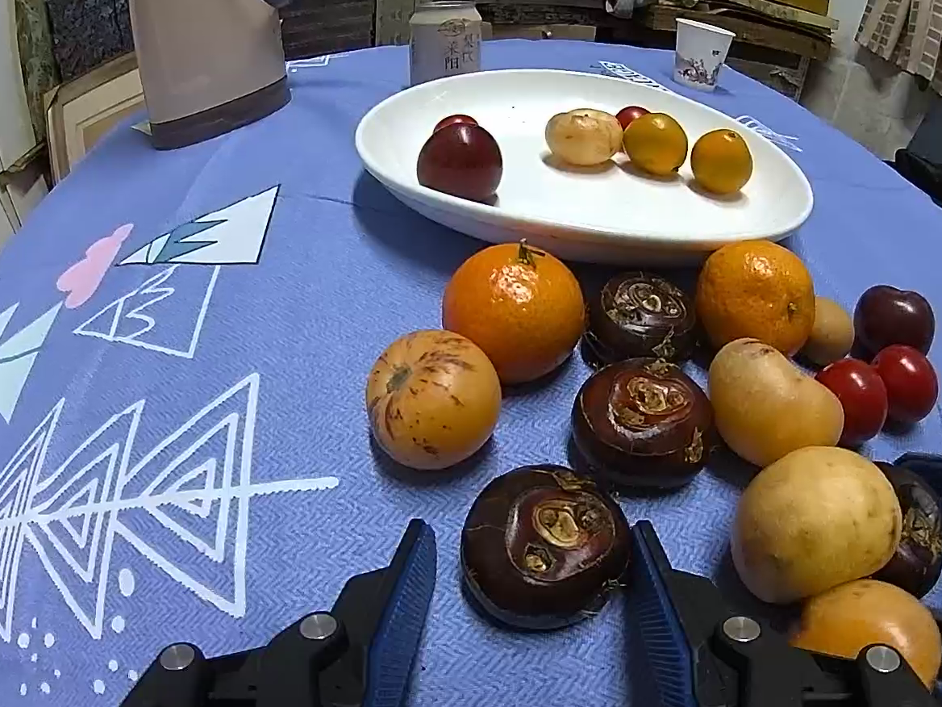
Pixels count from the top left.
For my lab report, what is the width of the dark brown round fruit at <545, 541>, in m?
0.04 metres.
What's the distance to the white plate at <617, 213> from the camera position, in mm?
231 millimetres.
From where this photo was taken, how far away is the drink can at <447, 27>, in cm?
32 centimetres.
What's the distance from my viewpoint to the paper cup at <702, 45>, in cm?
43 centimetres.
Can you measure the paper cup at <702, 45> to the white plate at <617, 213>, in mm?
407 millimetres.
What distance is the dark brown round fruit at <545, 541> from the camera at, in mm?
107 millimetres.
